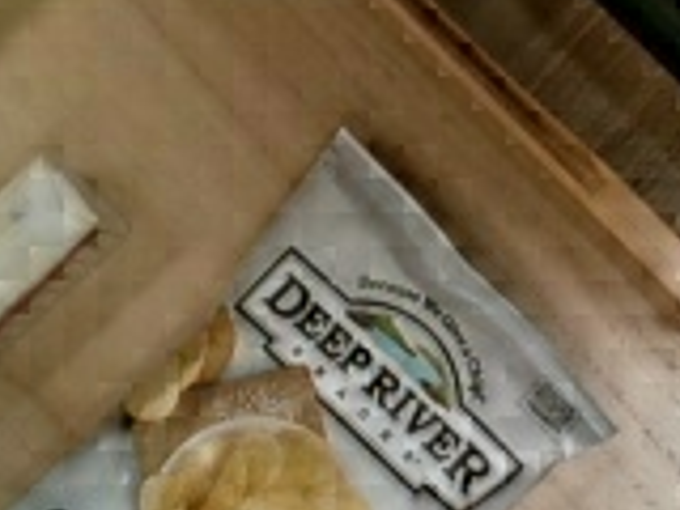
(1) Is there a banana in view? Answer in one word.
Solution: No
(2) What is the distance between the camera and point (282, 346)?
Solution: 41.9 centimetres
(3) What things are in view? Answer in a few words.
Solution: Chip bag, whitish block-like object, wooden surface with raised edge
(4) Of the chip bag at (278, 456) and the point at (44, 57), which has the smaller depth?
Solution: The chip bag
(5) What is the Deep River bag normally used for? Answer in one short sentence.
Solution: It holds potato chips and keeps them fresh.
